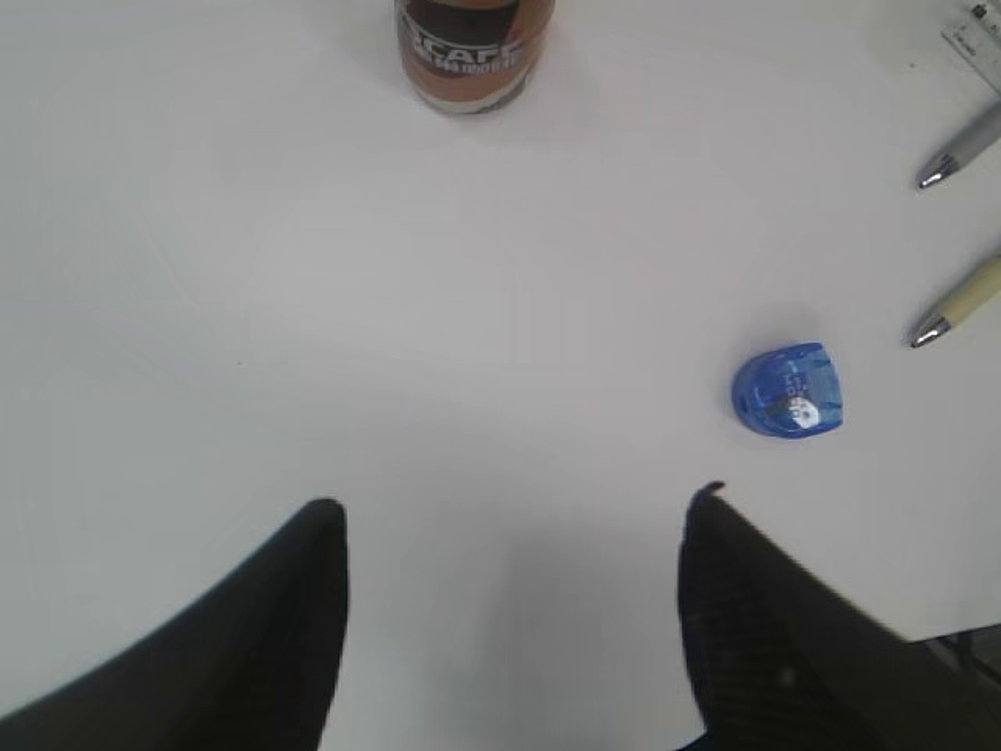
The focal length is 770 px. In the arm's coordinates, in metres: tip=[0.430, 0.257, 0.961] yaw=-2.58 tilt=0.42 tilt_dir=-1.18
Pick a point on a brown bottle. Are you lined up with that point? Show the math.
Brown bottle: pixel (471, 53)
Where the gripper would land: (472, 450)
Offset right in the image ≈ -0.004 m
Offset up in the image ≈ 0.138 m
Image right, in the arm's axes = (cos(yaw), sin(yaw)) = (cos(-2.58), sin(-2.58)) = (-0.846, -0.533)
Image up, in the arm's axes = (-sin(yaw), cos(yaw)) = (0.533, -0.846)
Move = offset right × image right + offset up × image up = -0.004 × (-0.846, -0.533) + 0.138 × (0.533, -0.846) = (0.077, -0.115) m
New position = tip + move = (0.430, 0.257) + (0.077, -0.115) = (0.507, 0.142) m
Distance to move = √(0.077² + (-0.115)²) = 0.138 m
Lined up (within 0.02 m)? 0.138 ≥ 0.02, so no
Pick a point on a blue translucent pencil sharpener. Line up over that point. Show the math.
Blue translucent pencil sharpener: pixel (787, 391)
Where the gripper would land: (472, 450)
Offset right in the image ≈ 0.124 m
Offset up in the image ≈ 0.025 m
Image right, in the arm's axes = (cos(yaw), sin(yaw)) = (cos(-2.58), sin(-2.58)) = (-0.846, -0.533)
Image up, in the arm's axes = (-sin(yaw), cos(yaw)) = (0.533, -0.846)
Move = offset right × image right + offset up × image up = 0.124 × (-0.846, -0.533) + 0.025 × (0.533, -0.846) = (-0.092, -0.087) m
New position = tip + move = (0.430, 0.257) + (-0.092, -0.087) = (0.338, 0.170) m
Distance to move = √((-0.092)² + (-0.087)²) = 0.127 m
Lined up to begin with (within 0.02 m)? 0.127 ≥ 0.02, so no
